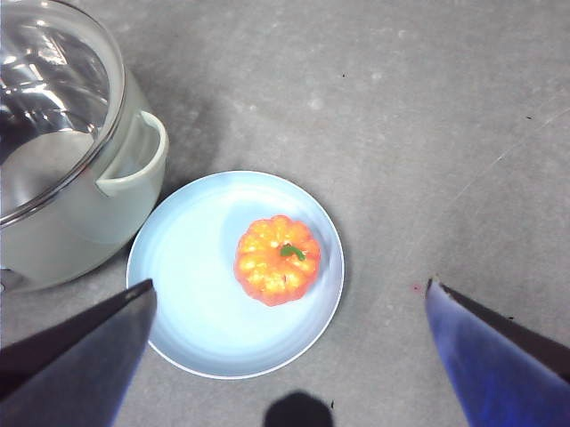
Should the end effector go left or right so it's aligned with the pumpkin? left
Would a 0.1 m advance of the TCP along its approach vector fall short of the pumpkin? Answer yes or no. Yes
